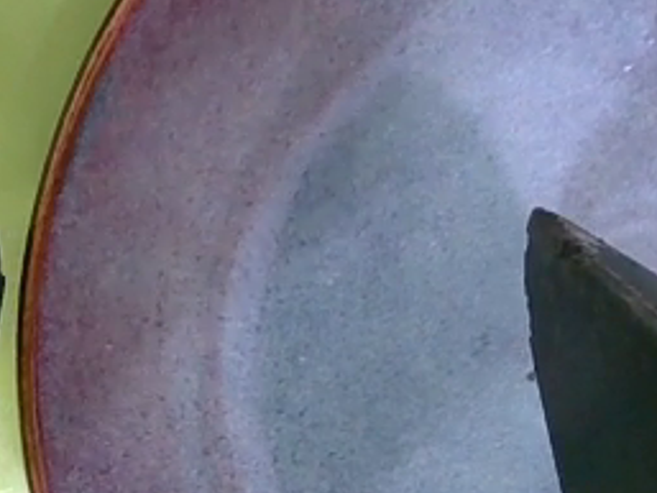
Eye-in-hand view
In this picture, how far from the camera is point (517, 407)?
The camera is 0.209 metres from point (517, 407).
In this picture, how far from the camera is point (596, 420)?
The camera is 0.122 metres from point (596, 420).
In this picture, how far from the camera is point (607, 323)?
The camera is 0.116 metres from point (607, 323).
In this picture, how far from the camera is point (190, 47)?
The camera is 0.145 metres from point (190, 47).
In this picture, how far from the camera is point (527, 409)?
The camera is 0.210 metres from point (527, 409).
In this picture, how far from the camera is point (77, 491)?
The camera is 0.149 metres from point (77, 491).
